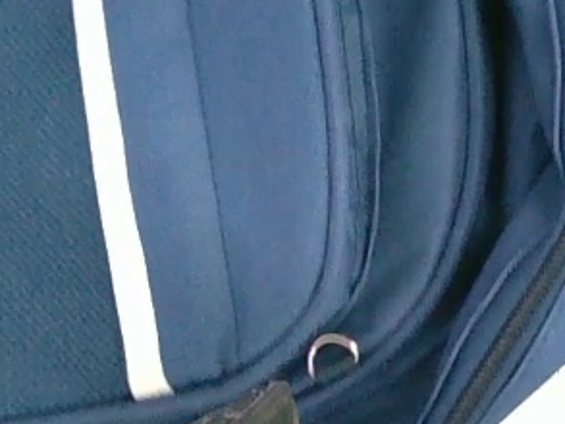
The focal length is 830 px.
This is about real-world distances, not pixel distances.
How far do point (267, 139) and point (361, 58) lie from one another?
0.097ft

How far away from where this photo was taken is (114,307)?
21.7 centimetres

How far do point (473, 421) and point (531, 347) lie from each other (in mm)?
22

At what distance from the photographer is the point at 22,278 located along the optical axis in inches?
8.83

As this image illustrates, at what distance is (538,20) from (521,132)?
1.26 inches

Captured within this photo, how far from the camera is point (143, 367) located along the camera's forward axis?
0.209 meters

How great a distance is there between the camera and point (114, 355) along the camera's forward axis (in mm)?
215

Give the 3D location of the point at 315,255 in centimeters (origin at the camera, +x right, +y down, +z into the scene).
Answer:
(0.8, 1.0, 19.7)

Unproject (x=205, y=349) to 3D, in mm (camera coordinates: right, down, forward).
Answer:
(-17, 33, 205)

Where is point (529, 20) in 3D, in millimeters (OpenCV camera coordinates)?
(54, -43, 181)

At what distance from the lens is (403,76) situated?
0.208 meters

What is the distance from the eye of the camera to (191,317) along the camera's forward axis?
207 millimetres

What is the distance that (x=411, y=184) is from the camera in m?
0.204

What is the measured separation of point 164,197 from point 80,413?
0.186 feet

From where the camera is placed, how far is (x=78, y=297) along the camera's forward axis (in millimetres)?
219

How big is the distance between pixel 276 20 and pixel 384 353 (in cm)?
8.3

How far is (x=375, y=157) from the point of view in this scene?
0.668ft
